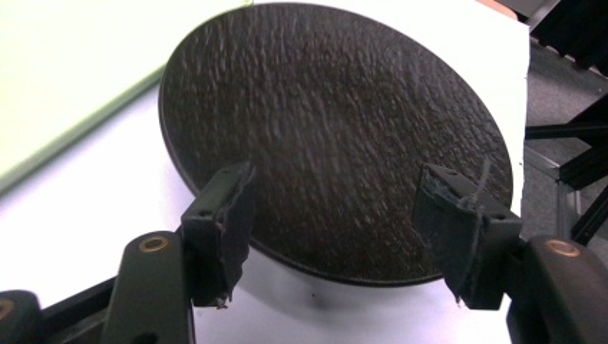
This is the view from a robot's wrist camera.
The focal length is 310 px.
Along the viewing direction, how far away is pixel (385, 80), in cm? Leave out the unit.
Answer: 22.4
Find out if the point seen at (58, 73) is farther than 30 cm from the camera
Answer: no
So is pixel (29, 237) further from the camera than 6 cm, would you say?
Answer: yes
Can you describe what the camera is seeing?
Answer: A round, black plate-like object with a rough, slate-like texture sits on a white surface, with the two dark fingers of a gripper in front of it. The edge of a pale greenish-white object is at the upper left. On the right, beyond the white surface, there is a grey floor with some black legs or supports.
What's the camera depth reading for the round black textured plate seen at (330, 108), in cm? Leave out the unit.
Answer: 19.6
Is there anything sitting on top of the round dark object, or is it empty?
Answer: It is empty, with nothing resting on its top.
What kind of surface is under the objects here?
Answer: They are on a smooth white surface, like a tabletop.
